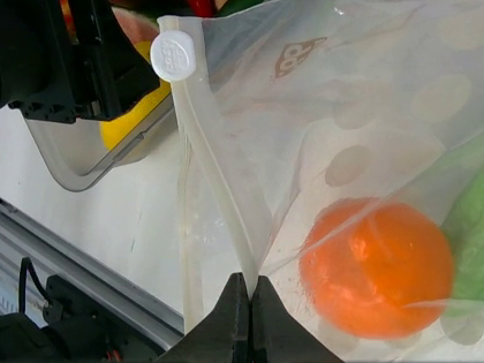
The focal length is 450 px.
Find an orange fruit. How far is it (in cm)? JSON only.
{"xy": [372, 278], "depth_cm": 22.9}
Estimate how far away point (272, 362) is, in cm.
7.8
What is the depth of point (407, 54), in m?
0.319
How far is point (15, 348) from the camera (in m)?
0.431
